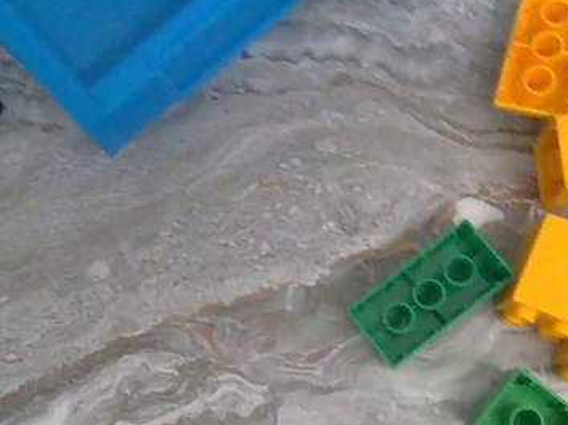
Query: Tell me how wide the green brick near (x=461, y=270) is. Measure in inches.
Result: Roughly 1.3 inches.
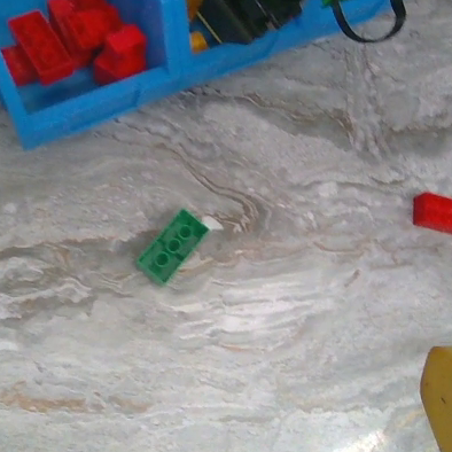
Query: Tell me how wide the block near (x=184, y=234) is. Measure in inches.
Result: Roughly 1.3 inches.
